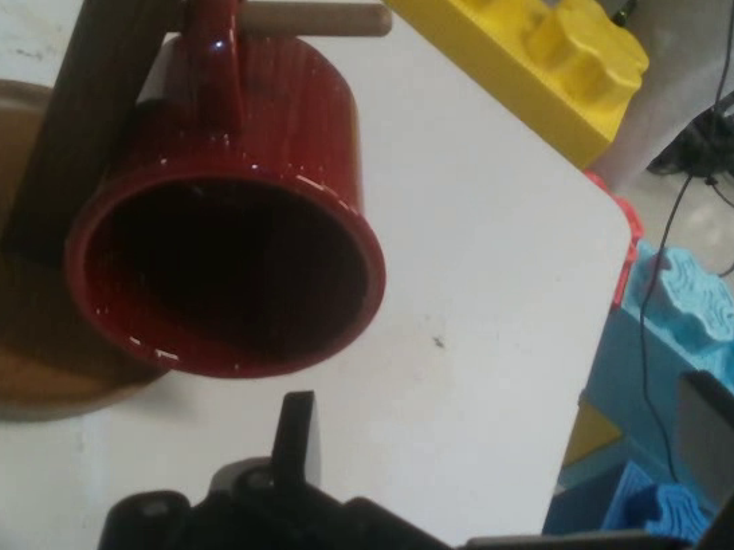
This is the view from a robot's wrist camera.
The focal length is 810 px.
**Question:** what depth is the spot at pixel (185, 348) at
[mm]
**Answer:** 285

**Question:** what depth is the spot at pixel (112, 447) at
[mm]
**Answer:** 299

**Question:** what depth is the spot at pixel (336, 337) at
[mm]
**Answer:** 277

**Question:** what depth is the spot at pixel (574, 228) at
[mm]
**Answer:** 542

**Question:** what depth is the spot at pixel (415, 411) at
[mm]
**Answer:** 384

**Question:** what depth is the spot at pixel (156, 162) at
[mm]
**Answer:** 225

